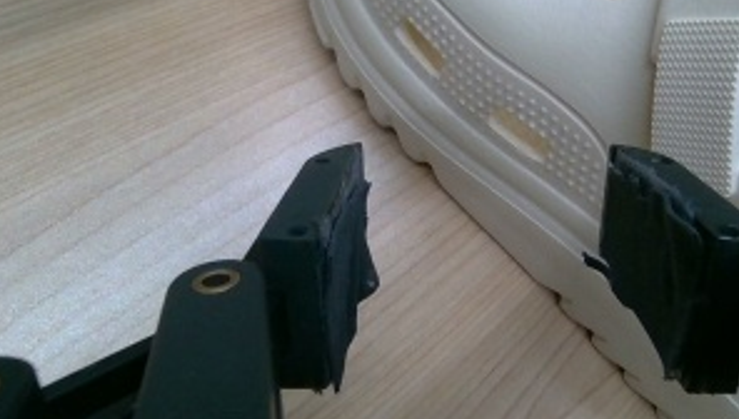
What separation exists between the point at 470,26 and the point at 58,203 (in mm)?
116

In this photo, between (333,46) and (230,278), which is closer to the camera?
(230,278)

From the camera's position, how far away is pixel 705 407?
14.2 cm

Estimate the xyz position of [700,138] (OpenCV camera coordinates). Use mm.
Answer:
(68, -15, 104)

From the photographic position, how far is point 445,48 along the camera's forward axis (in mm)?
142

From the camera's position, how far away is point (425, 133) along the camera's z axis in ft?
0.519

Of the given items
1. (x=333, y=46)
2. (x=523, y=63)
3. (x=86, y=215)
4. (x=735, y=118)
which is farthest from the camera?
(x=333, y=46)

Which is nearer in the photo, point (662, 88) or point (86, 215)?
point (662, 88)

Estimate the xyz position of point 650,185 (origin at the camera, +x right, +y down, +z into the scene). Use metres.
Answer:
(0.045, -0.004, 0.083)

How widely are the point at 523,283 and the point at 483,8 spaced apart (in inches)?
3.38

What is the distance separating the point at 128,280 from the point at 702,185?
0.440ft

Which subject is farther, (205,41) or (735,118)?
(205,41)

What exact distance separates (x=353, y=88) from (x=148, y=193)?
67 millimetres

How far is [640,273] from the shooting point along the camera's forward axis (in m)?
0.087

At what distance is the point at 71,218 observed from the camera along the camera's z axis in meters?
0.149

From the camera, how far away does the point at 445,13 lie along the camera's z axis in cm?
13.8

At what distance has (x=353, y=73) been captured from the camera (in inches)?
6.60

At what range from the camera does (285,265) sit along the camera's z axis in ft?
0.251

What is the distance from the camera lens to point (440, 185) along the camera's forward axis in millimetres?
174

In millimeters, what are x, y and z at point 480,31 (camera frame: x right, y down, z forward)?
(28, -45, 133)

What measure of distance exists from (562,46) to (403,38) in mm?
47

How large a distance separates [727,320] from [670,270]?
1.0 centimetres

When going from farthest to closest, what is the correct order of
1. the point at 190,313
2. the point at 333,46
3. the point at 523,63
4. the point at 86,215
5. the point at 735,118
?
1. the point at 333,46
2. the point at 86,215
3. the point at 523,63
4. the point at 735,118
5. the point at 190,313
